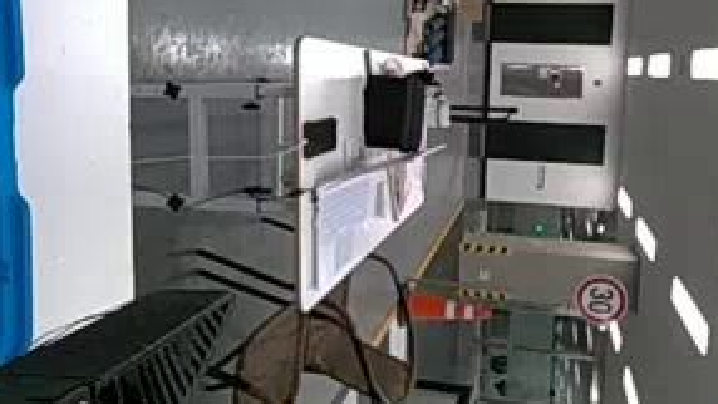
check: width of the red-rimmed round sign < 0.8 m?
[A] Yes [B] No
A
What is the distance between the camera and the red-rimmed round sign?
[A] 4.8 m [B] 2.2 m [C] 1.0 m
A
